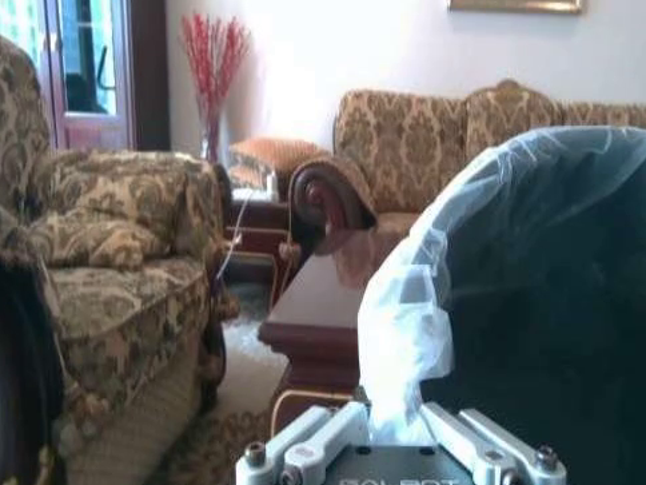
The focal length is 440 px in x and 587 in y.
Operator: What's the distance between the spot at pixel (276, 169) and the spot at pixel (179, 267)?
1) 5 feet 2) 4 feet 3) 2 feet
Robot: 2)
Operator: Now determine: the spot at pixel (276, 169) or the spot at pixel (557, 342), which is farther from the camera?
1) the spot at pixel (557, 342) 2) the spot at pixel (276, 169)
Robot: 2)
Operator: Seen from the camera, which is farther off, the spot at pixel (258, 291) or the spot at pixel (179, 267)?
1) the spot at pixel (179, 267) 2) the spot at pixel (258, 291)
Robot: 2)
